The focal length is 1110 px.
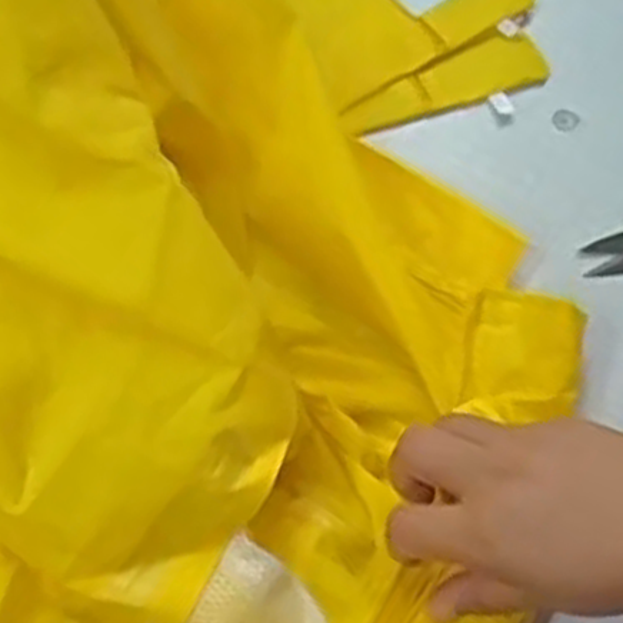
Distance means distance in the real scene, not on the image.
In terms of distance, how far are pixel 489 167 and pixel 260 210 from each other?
13.6 cm

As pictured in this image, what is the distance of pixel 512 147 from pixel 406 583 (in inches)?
10.36

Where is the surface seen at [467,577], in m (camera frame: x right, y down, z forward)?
(0.065, 0.110, 0.461)

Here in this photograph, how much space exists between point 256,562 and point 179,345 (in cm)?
9.8

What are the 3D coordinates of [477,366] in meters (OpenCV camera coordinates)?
(0.079, 0.026, 0.529)

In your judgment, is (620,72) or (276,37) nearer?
(276,37)

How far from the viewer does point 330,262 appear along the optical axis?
1.917 feet

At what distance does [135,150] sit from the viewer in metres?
0.47

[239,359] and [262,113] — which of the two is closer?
[239,359]

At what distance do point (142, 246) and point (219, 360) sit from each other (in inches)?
2.22

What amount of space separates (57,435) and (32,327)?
4.4cm

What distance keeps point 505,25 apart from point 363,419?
0.26 metres

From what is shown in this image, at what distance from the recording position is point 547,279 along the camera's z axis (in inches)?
23.67

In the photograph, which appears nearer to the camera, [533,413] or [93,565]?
[93,565]

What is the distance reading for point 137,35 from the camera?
52.8cm

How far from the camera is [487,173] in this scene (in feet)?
2.05

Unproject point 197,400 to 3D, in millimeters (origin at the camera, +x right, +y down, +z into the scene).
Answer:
(-46, 36, 452)

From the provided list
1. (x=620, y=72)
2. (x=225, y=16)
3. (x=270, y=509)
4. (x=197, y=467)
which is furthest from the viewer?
(x=620, y=72)

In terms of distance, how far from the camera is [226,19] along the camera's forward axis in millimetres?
578

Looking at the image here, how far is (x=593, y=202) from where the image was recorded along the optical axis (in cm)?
62.5

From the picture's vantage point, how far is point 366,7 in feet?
2.24

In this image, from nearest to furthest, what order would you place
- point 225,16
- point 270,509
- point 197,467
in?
1. point 197,467
2. point 270,509
3. point 225,16

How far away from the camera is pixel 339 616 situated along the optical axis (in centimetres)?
48.8
